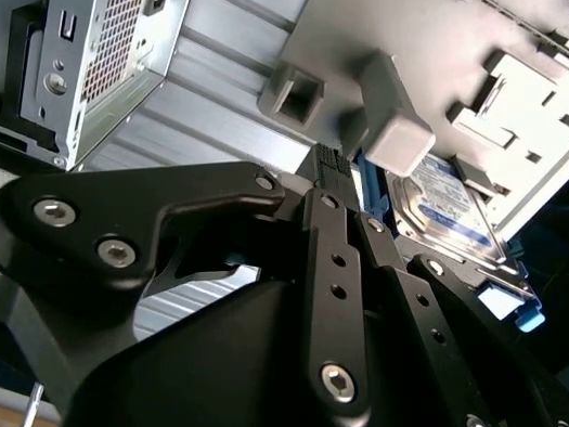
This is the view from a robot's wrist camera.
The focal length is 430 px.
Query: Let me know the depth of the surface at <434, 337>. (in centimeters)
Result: ~8.6 centimeters
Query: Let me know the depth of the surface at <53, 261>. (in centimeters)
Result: ~6.7 centimeters
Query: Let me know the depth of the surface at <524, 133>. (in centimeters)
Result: ~35.0 centimeters
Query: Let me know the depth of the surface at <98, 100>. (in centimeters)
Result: ~26.2 centimeters
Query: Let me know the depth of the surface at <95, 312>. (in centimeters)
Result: ~7.1 centimeters
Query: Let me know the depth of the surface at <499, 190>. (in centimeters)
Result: ~39.4 centimeters
